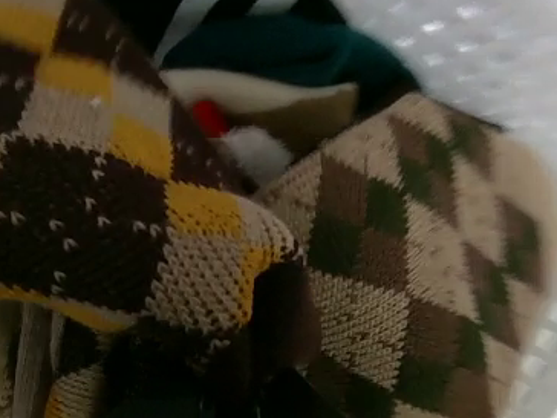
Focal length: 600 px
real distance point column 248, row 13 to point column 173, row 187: 8.6 cm.
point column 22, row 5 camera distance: 10.4 cm.
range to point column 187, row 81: 14.9 cm.
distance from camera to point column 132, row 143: 9.7 cm.
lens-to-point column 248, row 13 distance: 16.7 cm.
